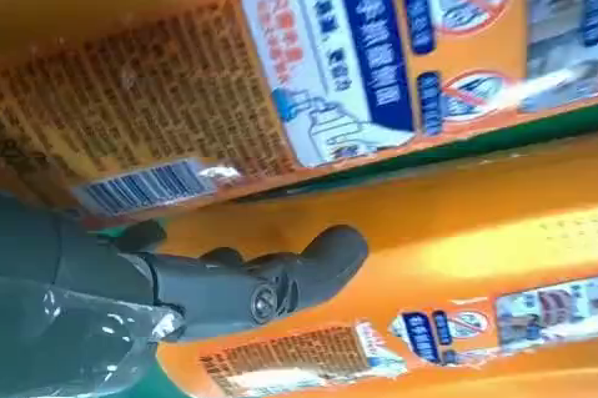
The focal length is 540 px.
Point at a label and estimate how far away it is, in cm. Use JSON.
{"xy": [335, 354], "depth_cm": 20.0}
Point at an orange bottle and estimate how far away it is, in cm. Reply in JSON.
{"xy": [567, 242], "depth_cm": 17.3}
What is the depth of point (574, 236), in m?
0.172
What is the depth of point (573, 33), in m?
0.099
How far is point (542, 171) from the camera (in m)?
0.185
